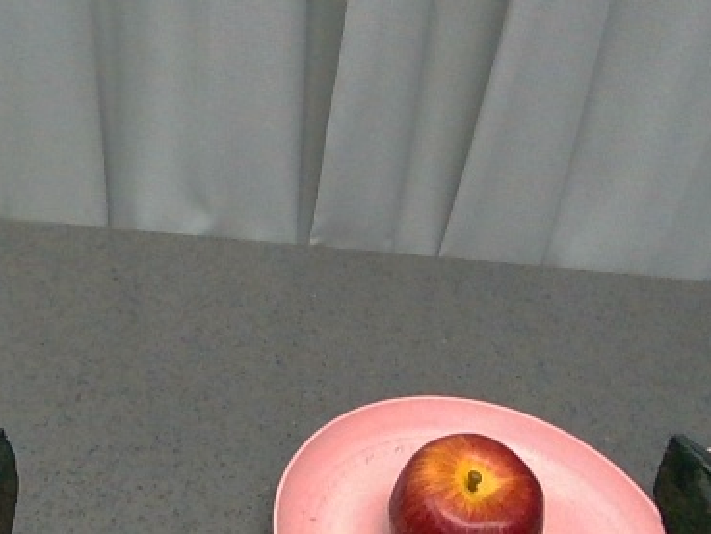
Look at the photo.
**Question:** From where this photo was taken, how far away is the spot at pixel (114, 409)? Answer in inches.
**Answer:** 20.1 in.

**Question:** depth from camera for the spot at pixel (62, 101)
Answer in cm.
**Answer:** 67.3 cm, roughly.

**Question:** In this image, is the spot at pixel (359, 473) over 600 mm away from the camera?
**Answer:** no

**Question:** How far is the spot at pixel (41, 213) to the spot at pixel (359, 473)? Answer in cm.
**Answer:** They're about 43.6 cm apart.

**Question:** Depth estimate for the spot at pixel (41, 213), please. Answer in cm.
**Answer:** Maybe 72.5 cm.

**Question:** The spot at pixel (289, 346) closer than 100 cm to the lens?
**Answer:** yes

